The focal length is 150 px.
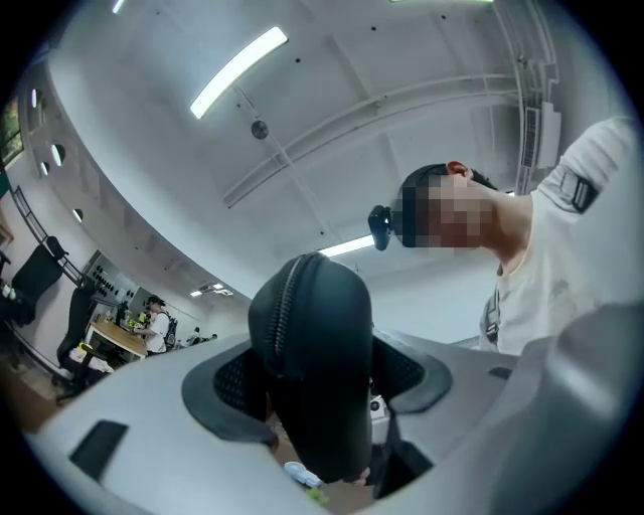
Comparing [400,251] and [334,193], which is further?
[400,251]

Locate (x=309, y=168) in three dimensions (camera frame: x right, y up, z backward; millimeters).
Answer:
(-158, 1295, -2088)

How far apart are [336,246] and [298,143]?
5.295ft

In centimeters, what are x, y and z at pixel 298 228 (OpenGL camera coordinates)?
(-43.1, 51.9, -297.4)

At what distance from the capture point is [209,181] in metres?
2.248

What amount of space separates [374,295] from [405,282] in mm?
710

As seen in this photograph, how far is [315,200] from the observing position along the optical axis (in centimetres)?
242.8

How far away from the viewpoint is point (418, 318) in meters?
2.437

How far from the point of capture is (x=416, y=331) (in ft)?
7.637

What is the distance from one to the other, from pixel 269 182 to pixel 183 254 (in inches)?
66.46

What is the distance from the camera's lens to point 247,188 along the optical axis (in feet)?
7.600

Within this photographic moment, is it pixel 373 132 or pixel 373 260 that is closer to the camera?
pixel 373 132

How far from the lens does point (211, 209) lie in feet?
7.386

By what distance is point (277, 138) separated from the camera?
181.1 centimetres

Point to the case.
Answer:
(312, 372)

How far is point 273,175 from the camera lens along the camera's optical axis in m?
2.077

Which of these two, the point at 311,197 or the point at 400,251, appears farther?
the point at 400,251

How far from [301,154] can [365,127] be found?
93.8 centimetres
